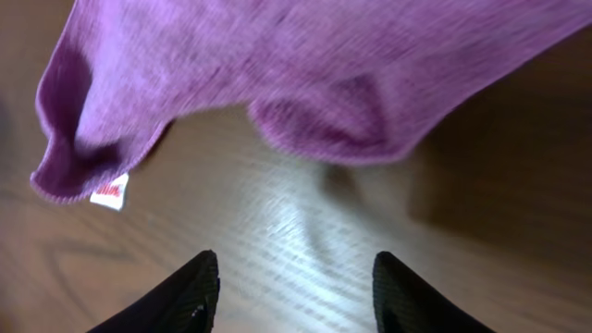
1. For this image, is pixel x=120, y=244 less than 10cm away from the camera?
No
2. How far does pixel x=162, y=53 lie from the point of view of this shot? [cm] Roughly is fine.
11cm
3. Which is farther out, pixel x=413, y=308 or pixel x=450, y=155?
Pixel x=450, y=155
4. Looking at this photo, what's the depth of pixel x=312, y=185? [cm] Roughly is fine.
13cm
